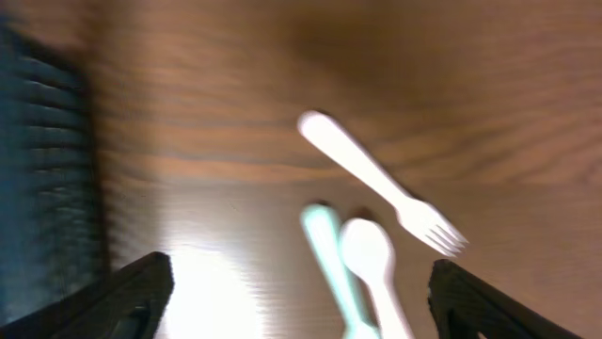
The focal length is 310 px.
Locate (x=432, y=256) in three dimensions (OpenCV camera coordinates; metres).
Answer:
(0.115, 0.076, 0.261)

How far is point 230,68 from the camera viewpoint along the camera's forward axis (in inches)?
9.14

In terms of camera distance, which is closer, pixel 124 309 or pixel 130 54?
pixel 124 309

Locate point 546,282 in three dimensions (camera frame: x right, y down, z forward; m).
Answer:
(0.226, 0.104, 0.274)

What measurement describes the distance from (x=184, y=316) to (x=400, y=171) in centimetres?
21.0

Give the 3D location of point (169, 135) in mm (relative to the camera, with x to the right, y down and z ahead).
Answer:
(-97, -25, 231)

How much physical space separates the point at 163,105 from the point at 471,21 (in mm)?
256

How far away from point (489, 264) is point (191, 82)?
293 millimetres

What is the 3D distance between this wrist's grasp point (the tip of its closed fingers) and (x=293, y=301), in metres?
0.173

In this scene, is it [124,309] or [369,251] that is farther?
[369,251]

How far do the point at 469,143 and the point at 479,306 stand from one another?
22.0 centimetres

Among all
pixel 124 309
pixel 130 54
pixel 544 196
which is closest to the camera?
pixel 124 309

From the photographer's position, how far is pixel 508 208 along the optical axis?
10.43 inches

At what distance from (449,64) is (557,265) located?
0.678 feet

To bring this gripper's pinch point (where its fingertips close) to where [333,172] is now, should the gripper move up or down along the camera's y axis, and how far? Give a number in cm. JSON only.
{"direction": "up", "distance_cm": 3.1}

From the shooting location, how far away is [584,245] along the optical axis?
275 millimetres

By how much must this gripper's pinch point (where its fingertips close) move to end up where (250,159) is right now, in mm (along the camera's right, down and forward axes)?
(-37, -41, 144)

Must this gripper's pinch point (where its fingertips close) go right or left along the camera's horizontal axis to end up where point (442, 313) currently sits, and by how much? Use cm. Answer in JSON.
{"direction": "right", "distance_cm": 4.2}

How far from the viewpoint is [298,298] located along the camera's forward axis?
0.251 meters

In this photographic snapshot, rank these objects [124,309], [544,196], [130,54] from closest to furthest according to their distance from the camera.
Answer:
[124,309], [130,54], [544,196]

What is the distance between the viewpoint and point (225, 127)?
0.771ft

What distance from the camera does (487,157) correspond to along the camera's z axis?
0.259 metres

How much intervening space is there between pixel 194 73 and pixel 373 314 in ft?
0.800

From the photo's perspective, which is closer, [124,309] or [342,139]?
[124,309]

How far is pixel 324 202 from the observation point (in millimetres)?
247

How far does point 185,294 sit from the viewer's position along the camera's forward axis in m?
0.241

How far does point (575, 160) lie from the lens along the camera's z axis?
0.268 metres
